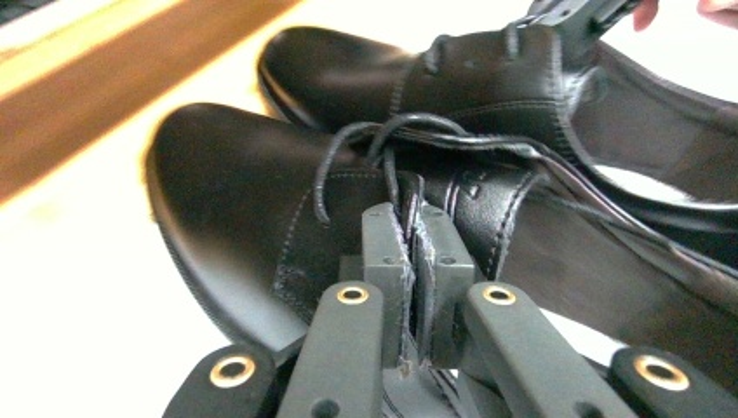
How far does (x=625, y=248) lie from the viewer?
0.106 meters

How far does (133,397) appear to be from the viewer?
17.0 cm

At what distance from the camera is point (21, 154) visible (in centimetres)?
24.1

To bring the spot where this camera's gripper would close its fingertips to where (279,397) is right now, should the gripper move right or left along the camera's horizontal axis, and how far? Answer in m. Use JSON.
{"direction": "left", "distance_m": 0.023}

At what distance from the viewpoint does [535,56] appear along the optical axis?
12.8cm

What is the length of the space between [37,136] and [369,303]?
0.293 m

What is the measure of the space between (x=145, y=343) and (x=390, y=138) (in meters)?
0.156

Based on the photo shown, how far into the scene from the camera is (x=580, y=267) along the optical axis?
112 millimetres

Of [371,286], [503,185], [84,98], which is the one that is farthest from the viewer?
[84,98]

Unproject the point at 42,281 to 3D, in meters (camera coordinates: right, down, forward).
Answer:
(-0.171, 0.039, 0.197)

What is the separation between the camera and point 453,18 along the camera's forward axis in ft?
1.088

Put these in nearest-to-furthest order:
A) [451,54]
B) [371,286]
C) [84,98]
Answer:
1. [371,286]
2. [451,54]
3. [84,98]

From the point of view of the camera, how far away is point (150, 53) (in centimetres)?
29.7

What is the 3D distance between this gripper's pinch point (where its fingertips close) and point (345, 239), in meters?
0.022

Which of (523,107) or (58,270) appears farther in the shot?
(58,270)

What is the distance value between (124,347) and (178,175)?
8.8 centimetres

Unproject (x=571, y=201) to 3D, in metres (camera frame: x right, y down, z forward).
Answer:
(0.061, -0.002, 0.111)

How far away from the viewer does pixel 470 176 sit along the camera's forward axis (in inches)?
4.53

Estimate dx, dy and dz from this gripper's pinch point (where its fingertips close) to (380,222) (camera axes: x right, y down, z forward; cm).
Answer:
(-0.7, -0.3, -1.5)

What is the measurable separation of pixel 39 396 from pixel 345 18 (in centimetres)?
32.2

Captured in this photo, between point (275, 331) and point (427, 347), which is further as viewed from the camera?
point (275, 331)

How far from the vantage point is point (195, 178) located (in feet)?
0.577

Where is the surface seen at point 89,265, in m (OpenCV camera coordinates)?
(-0.151, 0.031, 0.203)

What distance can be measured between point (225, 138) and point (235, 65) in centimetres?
13.6

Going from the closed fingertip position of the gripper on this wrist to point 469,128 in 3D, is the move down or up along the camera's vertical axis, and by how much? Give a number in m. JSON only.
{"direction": "up", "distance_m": 0.036}

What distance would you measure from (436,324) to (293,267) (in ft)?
0.209

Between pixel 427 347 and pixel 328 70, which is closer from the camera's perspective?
pixel 427 347
